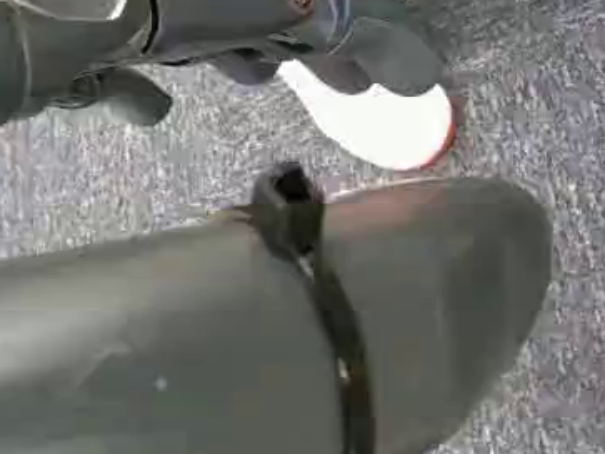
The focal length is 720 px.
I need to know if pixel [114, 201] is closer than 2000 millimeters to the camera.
yes
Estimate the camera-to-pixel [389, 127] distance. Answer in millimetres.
about 682 millimeters
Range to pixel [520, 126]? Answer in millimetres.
about 639 millimeters
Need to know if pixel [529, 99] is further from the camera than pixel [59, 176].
no
